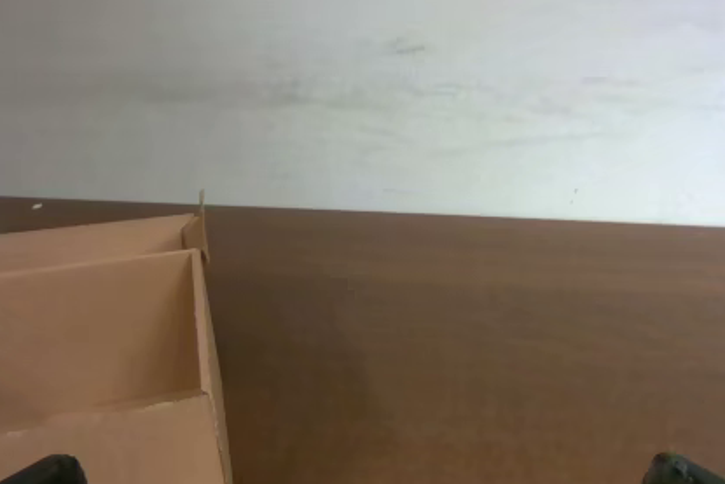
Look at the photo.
The separation between the fingertips and the box seen at <13, 350> measures 12.2 in.
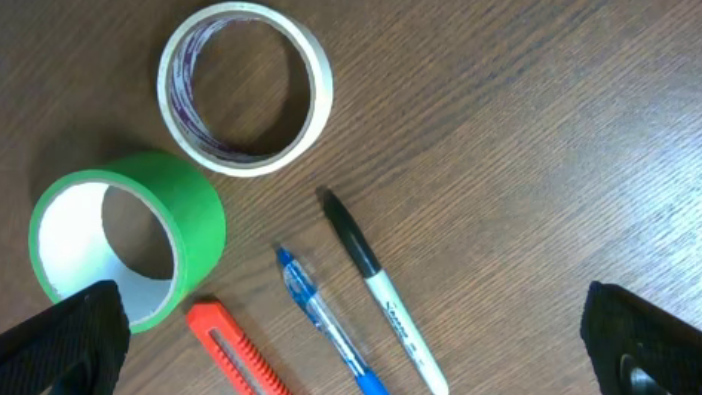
The separation between the fingertips and the red cutter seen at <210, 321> measures 9.0 in.
